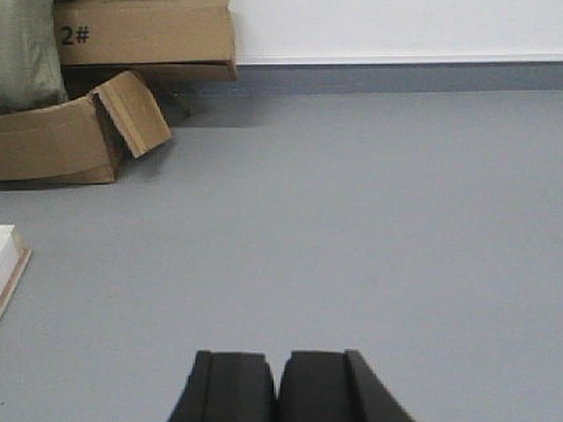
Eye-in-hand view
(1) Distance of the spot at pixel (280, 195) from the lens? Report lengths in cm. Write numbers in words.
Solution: one hundred seventy-eight centimetres
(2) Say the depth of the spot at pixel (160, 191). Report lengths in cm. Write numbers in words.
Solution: one hundred eighty-one centimetres
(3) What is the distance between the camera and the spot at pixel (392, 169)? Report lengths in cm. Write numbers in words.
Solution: one hundred eighty-nine centimetres
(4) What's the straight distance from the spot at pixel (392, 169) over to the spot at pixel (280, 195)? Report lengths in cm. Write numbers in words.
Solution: thirty-five centimetres
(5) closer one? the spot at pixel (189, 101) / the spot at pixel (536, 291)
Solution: the spot at pixel (536, 291)
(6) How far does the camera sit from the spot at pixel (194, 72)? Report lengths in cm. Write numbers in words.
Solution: one hundred ninety-three centimetres
